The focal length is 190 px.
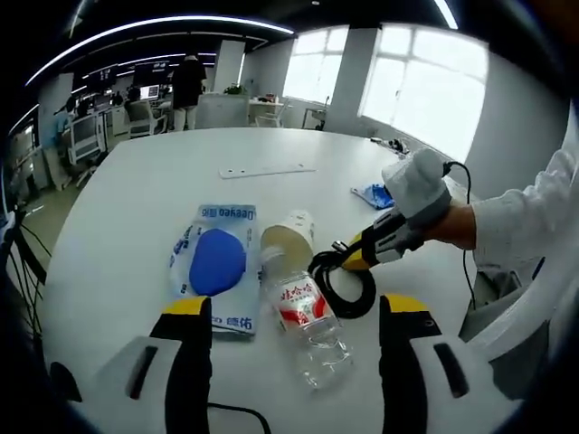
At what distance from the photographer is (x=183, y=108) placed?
190.9cm

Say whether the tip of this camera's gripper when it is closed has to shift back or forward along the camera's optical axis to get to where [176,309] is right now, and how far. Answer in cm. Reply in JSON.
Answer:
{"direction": "back", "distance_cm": 4.6}

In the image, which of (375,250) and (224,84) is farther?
(224,84)

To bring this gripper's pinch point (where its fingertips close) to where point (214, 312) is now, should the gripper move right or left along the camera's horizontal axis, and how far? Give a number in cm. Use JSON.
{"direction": "left", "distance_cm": 8.9}

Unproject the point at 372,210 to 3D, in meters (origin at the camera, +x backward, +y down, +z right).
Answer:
(-0.461, -0.012, 0.196)

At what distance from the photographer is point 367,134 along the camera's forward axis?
2560 millimetres

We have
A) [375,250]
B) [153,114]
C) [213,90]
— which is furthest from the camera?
[213,90]

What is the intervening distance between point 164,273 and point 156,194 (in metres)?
0.220

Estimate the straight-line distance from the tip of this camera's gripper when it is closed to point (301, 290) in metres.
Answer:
0.062

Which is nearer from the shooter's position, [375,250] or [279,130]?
[375,250]

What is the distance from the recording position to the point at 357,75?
2.343 metres

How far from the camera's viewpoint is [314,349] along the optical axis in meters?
0.138

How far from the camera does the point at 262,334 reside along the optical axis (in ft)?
0.593

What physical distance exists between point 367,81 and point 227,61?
14.305 feet

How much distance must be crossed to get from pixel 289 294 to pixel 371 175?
0.630 m

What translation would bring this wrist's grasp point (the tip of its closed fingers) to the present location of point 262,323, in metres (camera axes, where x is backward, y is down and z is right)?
(-0.067, 0.074, -0.035)

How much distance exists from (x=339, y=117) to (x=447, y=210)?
10.685 feet

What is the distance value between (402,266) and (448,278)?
13.5cm

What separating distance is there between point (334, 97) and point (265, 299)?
3518 mm

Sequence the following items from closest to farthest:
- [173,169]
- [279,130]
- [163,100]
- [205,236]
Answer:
[205,236] < [173,169] < [279,130] < [163,100]

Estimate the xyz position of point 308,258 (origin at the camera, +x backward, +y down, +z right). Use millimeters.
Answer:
(-235, 54, 17)

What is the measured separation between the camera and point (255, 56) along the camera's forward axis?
187.04 inches

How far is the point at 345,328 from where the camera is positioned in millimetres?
201

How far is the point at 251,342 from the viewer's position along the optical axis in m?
0.169

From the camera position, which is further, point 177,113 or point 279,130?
point 177,113

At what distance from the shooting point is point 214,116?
132.0 centimetres

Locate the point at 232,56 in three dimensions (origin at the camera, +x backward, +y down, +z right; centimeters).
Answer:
(-399.0, -472.2, -186.5)
